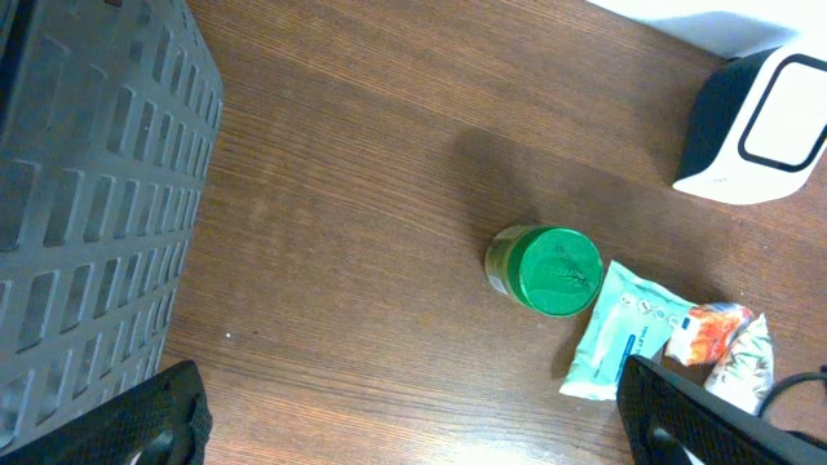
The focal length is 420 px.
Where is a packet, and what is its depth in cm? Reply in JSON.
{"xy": [638, 314], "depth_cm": 38.1}
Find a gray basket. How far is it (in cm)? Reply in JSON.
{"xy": [113, 92], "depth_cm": 16.1}
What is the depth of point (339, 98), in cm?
36.5
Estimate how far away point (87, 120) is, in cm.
14.8
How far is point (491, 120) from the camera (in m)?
0.386
